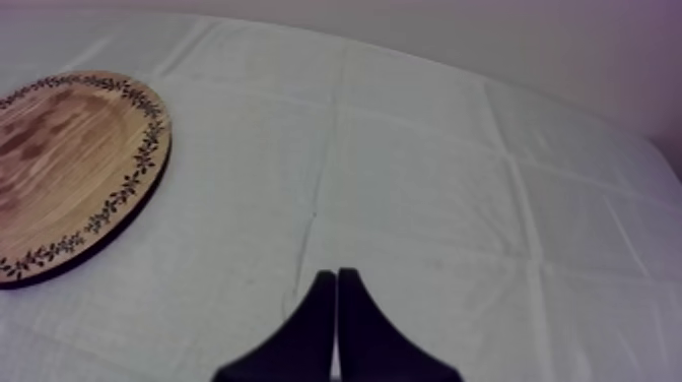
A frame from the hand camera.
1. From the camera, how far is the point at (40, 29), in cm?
about 46.8 centimetres
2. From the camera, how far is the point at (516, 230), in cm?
about 38.7 centimetres
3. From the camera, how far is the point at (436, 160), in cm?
about 43.5 centimetres
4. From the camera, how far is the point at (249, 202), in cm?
about 33.4 centimetres
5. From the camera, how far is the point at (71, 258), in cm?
about 24.3 centimetres
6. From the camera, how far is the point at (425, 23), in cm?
about 57.2 centimetres
